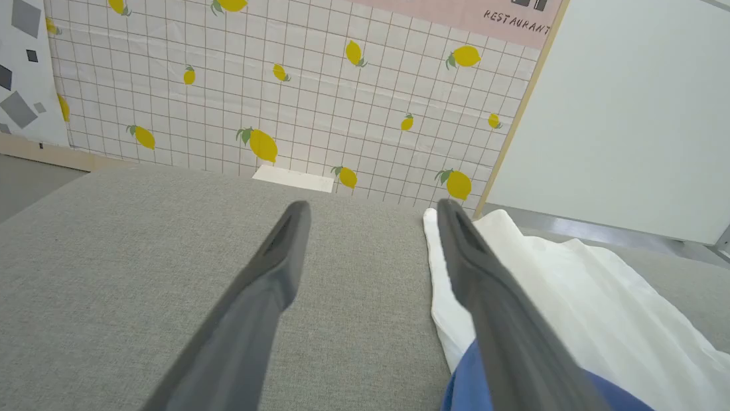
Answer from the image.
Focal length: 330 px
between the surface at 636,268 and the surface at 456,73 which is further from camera the surface at 456,73
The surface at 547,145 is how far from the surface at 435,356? 42.1 inches
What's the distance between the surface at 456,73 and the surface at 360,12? 11.2 inches
